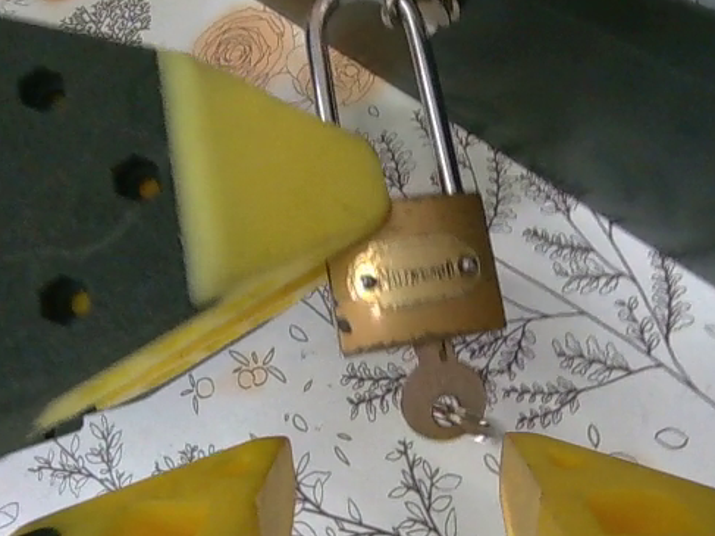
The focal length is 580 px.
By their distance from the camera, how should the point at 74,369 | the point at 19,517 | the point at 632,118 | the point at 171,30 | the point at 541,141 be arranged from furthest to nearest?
the point at 171,30 → the point at 19,517 → the point at 541,141 → the point at 632,118 → the point at 74,369

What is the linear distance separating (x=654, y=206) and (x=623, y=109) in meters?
0.031

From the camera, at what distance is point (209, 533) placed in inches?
2.60

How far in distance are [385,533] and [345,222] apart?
86 millimetres

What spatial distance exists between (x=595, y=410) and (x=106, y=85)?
0.118 metres

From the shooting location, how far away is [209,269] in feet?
0.239

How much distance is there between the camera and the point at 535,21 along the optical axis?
3.69 inches

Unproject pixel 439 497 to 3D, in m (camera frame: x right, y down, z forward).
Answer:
(0.020, 0.054, 0.136)

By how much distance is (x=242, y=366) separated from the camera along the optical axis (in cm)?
16.2

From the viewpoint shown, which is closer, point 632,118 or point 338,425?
point 632,118

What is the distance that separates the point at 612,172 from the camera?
119 millimetres

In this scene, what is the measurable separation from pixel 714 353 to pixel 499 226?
0.192 feet

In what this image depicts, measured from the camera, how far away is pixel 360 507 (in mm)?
141

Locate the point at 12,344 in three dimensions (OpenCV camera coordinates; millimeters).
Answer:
(-41, 9, 70)

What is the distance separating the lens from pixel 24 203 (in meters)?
0.072

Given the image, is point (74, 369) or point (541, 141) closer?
point (74, 369)

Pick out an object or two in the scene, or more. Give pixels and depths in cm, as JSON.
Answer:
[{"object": "silver key", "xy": [444, 400], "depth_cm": 10.1}, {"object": "small brass padlock", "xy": [416, 275], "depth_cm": 9.6}]

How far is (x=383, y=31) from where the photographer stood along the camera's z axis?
0.487 ft
